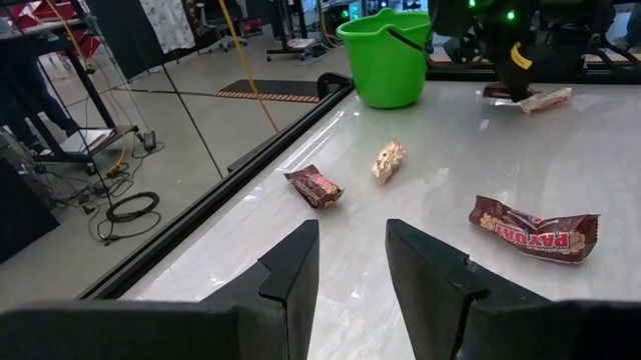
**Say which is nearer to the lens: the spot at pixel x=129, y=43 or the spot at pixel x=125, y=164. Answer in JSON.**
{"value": "spot at pixel x=125, y=164"}

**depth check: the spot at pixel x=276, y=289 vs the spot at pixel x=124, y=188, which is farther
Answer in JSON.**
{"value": "spot at pixel x=124, y=188"}

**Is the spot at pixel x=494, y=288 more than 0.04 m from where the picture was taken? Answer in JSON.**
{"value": true}

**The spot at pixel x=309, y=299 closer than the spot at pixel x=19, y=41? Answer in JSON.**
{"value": true}

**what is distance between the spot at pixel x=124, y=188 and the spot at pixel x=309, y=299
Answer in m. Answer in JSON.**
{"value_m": 2.46}

